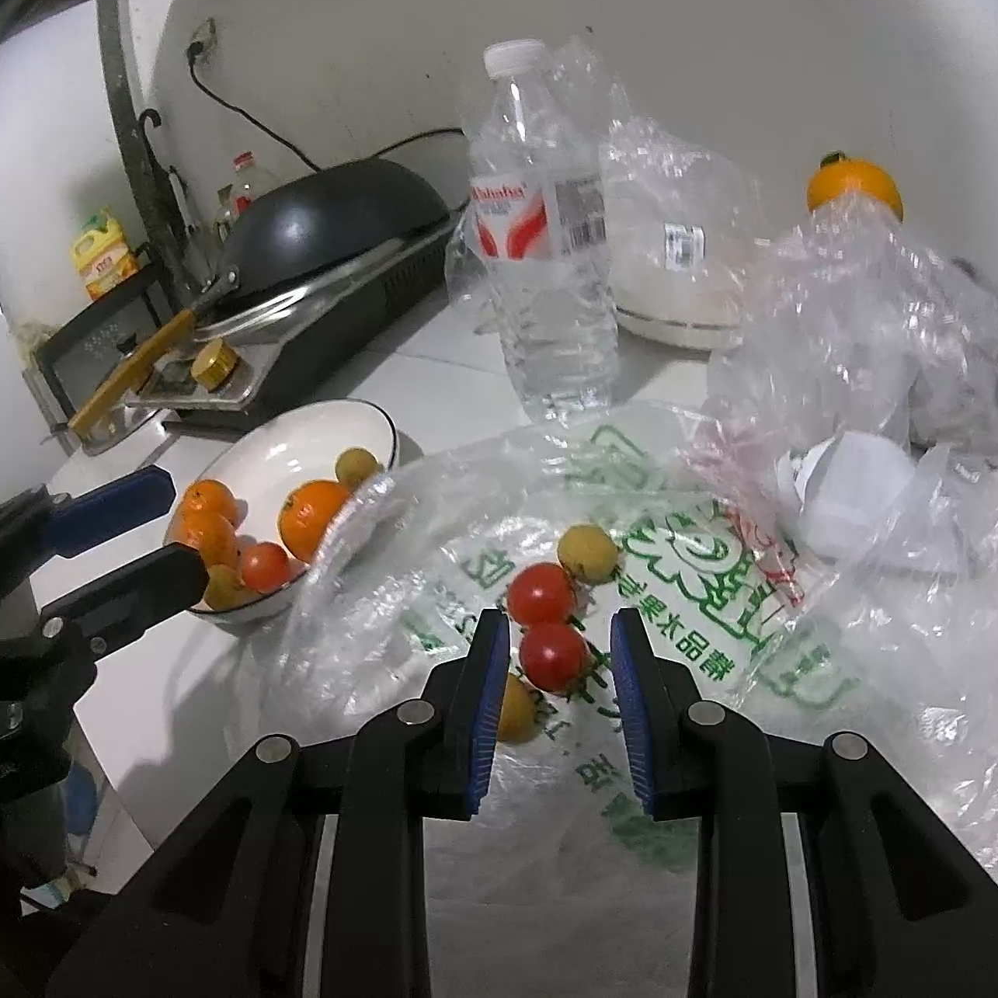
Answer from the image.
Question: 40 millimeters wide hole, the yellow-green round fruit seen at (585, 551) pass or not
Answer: Yes

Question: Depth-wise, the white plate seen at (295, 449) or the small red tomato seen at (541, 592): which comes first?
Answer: The small red tomato

